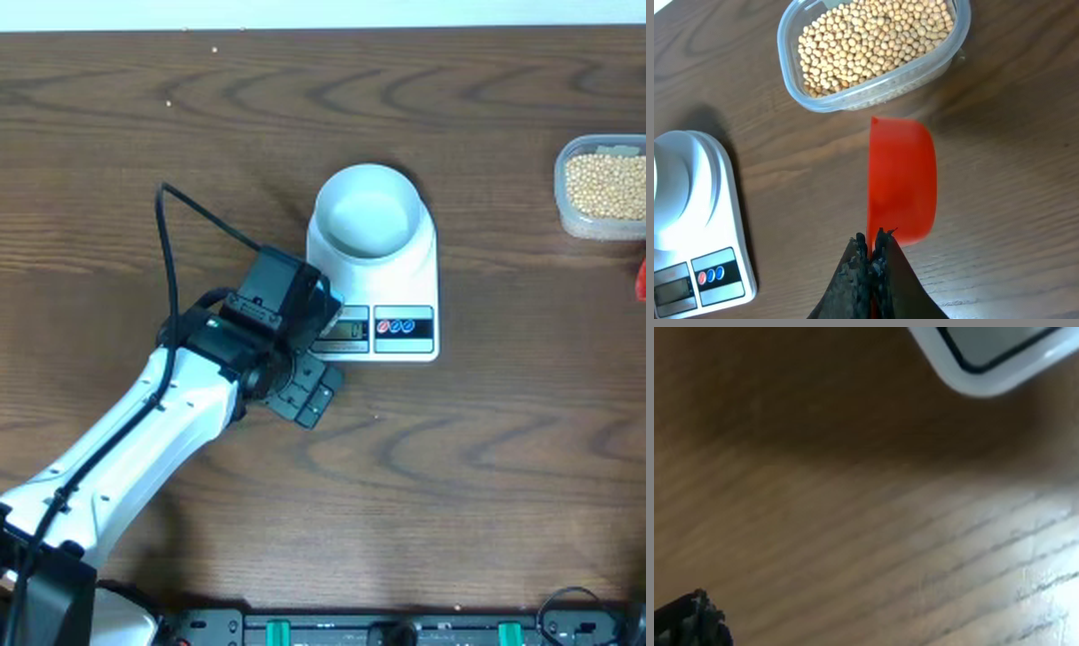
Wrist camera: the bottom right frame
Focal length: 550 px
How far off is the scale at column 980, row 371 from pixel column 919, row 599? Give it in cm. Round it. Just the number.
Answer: 7
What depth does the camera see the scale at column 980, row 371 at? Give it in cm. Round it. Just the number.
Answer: 13
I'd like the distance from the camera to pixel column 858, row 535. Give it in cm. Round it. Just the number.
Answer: 16
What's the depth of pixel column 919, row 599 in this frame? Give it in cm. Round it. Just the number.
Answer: 16
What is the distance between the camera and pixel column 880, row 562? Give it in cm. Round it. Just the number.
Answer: 16
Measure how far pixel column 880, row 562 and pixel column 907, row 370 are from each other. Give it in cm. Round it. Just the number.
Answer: 5
